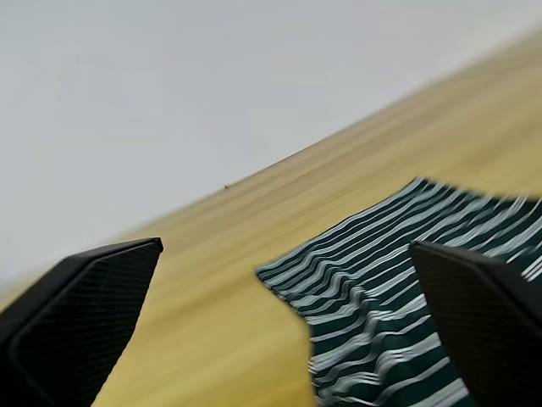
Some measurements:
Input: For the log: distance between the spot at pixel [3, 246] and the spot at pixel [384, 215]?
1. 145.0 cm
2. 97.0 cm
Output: 2.
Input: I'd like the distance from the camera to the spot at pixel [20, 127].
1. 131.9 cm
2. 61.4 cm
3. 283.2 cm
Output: 2.
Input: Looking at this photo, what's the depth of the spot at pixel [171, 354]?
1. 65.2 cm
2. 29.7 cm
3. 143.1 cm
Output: 2.
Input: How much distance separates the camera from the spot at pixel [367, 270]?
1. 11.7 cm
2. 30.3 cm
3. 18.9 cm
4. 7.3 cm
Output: 2.
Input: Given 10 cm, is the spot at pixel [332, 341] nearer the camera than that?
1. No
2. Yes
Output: 1.
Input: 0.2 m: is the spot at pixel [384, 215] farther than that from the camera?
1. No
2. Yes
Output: 2.
